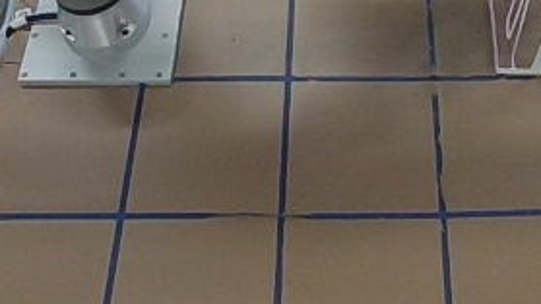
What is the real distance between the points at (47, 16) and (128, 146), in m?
0.293
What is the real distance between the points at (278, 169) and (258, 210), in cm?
7.0
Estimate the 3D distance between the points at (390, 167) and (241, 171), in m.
0.229
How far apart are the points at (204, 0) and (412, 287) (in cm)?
61.8
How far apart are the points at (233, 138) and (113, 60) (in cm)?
25.2
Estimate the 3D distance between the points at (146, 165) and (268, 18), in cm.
33.0
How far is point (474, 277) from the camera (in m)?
1.012
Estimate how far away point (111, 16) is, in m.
1.148
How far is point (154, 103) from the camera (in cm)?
115.8
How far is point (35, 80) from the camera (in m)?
1.178
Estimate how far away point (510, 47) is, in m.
1.191
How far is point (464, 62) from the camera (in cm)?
119.1
